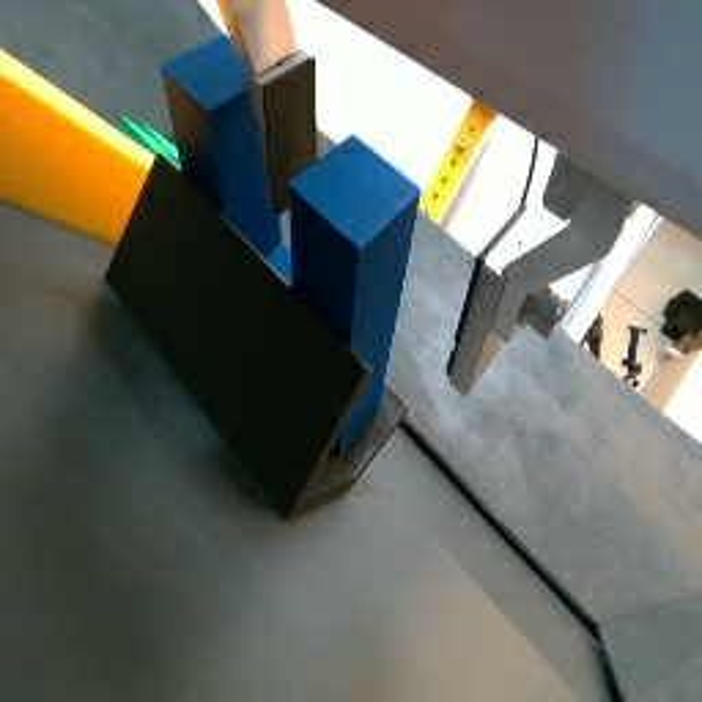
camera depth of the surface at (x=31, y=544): 8.2 cm
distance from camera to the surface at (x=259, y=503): 14.5 cm
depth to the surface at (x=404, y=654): 13.7 cm
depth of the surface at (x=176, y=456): 13.3 cm
